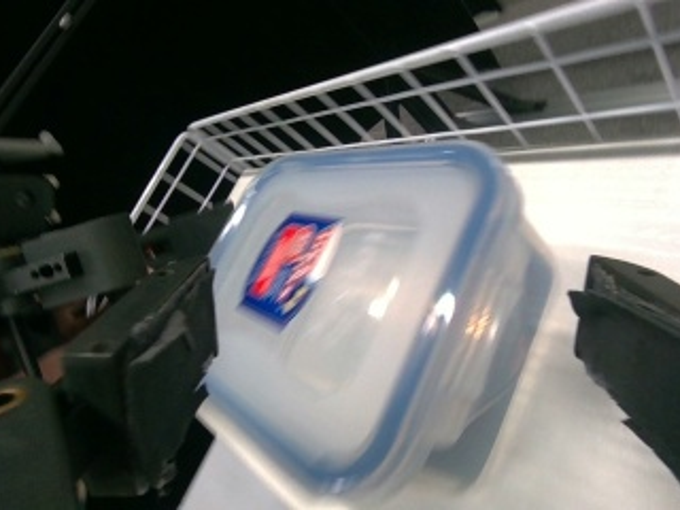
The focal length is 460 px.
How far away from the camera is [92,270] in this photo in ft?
0.49

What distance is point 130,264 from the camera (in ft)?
0.50

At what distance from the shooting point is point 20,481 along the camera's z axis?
5.1cm

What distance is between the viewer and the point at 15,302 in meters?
0.16

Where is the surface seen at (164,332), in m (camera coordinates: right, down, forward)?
(-0.029, 0.013, 0.076)

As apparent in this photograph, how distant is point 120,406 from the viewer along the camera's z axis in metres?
0.07

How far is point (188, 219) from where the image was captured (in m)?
0.23

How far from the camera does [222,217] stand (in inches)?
8.76

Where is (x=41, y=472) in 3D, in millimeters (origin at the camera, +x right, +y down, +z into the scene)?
(-33, 24, 51)

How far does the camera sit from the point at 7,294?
0.16 meters
